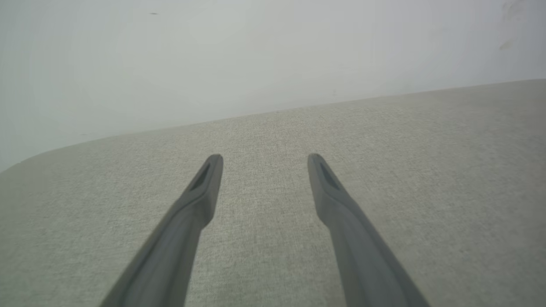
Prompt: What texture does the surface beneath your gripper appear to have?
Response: It looks finely speckled or grainy.

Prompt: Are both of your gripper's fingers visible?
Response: Yes, both are visible.

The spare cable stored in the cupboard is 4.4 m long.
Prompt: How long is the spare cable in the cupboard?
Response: 4.4 m

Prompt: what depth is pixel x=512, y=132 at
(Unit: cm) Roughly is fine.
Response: Approximately 22 cm

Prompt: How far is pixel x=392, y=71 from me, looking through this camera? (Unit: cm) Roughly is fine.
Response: Approximately 53 cm

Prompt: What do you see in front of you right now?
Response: I see my two grey gripper fingers over a bare, greyish speckled surface, with a plain pale background behind it.

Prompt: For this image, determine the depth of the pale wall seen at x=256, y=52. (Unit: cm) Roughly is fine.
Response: Approximately 46 cm

